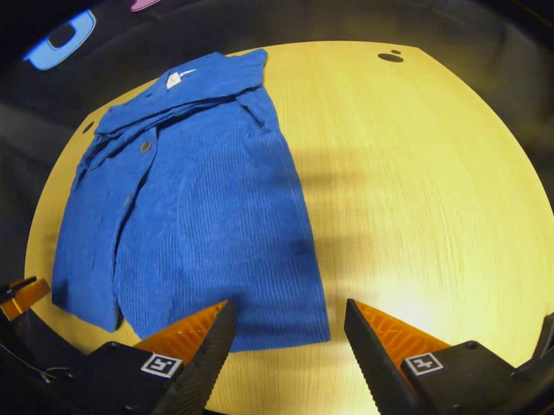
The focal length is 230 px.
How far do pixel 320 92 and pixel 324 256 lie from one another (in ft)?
0.916

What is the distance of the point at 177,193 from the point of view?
232mm

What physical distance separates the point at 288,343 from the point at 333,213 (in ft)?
0.450

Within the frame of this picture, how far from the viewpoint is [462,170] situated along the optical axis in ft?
0.642

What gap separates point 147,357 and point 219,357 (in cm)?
4.8

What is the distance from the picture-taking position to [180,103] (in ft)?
0.979

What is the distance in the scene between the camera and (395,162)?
0.712 feet

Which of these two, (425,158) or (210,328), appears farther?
(425,158)

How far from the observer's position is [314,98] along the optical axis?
0.296 metres

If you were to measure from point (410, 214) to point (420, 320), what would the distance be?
0.112 m

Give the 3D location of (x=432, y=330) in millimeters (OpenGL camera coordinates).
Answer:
(136, -120, -133)

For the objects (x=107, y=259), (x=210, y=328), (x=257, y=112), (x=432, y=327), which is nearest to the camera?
(x=210, y=328)

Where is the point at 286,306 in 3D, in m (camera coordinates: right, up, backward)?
(0.007, -0.090, -0.165)

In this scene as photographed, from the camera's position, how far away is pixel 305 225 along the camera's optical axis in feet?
0.644

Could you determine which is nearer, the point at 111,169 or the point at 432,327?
the point at 432,327

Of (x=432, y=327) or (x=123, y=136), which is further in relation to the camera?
(x=123, y=136)

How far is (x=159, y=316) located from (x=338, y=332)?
0.542 feet

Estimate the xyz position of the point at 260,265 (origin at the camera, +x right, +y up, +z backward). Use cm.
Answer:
(-1.4, -5.5, -18.4)

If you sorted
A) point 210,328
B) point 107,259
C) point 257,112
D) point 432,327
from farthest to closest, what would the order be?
1. point 257,112
2. point 107,259
3. point 432,327
4. point 210,328

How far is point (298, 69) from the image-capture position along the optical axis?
0.356m

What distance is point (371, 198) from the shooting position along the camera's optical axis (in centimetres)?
20.4

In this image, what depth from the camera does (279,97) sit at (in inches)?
12.29

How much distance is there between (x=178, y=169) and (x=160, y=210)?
0.063 m
